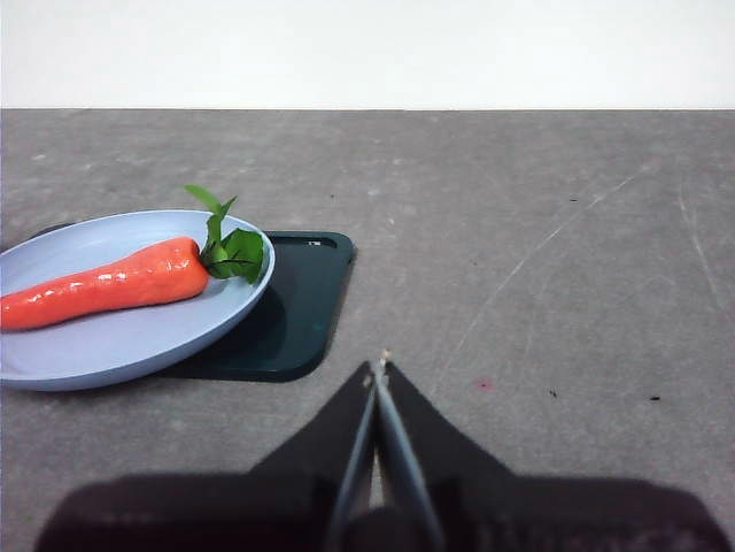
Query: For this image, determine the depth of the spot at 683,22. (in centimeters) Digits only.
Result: 64.6
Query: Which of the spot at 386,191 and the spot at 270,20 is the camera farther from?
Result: spot at 270,20
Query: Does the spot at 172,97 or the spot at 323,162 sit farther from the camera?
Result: spot at 172,97
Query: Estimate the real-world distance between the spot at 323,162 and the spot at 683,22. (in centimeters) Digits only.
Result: 48.7
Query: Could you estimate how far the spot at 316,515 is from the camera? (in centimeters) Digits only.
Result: 6.1
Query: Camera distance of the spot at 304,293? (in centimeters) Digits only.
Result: 36.1
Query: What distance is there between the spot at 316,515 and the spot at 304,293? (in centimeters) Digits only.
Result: 30.4
